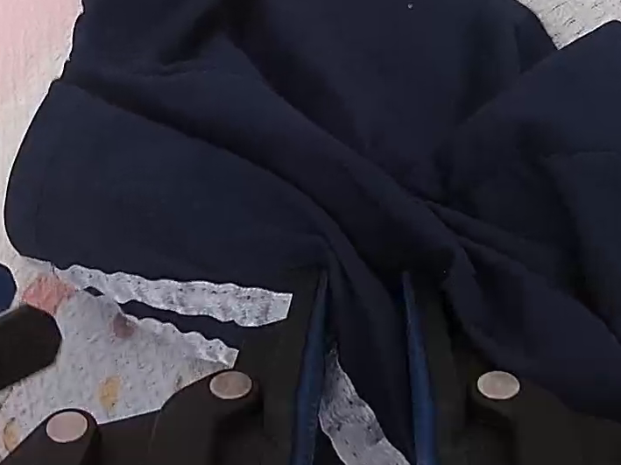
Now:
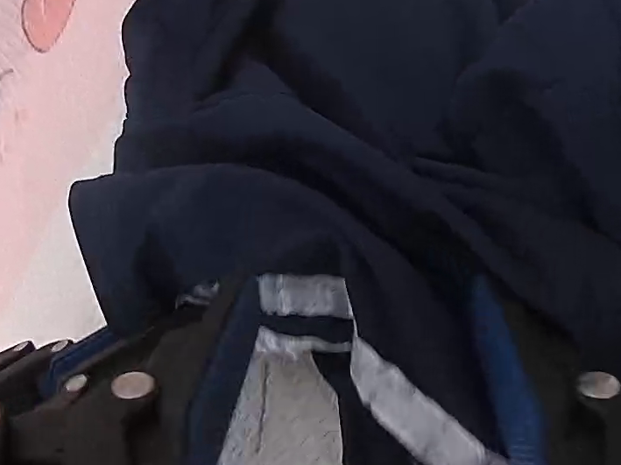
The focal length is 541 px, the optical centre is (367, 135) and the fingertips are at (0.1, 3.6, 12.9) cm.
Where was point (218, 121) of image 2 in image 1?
[183, 90]
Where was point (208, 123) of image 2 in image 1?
[172, 89]
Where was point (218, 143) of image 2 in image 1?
[181, 114]
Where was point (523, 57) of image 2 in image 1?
[547, 105]
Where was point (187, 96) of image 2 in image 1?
[148, 54]
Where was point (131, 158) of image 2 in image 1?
[71, 105]
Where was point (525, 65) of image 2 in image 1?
[549, 115]
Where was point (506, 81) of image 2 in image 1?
[527, 127]
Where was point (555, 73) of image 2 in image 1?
[580, 132]
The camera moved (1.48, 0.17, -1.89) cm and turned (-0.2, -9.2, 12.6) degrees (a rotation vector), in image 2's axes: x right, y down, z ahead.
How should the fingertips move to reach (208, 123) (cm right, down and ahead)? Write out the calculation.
Match in image 1: (172, 89)
Lens distortion: too large to triangulate
Depth by eye ≈ 14.3 cm
Right of the camera = (x - centre x) × depth / focal length = (208 - 367) × 14.3 / 541 = -4.2 cm
Down from the camera = (y - centre y) × depth / focal length = (123 - 135) × 14.3 / 541 = -0.3 cm
From the fingertips = (right, down, depth) - fingertips = (-4.2, -0.3, 14.3) - (0.1, 3.6, 12.9) = (-4.3, -3.9, 1.4) cm
Between the fingers? no
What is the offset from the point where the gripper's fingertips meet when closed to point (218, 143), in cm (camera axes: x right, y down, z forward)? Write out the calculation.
Match in image 1: (181, 114)
Lens distortion: too large to triangulate
Depth by eye ≈ 14.0 cm
Right of the camera = (x - centre x) × depth / focal length = (218 - 367) × 14.0 / 541 = -3.9 cm
Down from the camera = (y - centre y) × depth / focal length = (143 - 135) × 14.0 / 541 = 0.2 cm
From the fingertips = (right, down, depth) - fingertips = (-3.9, 0.2, 14.0) - (0.1, 3.6, 12.9) = (-4.0, -3.4, 1.1) cm
Between the fingers? no
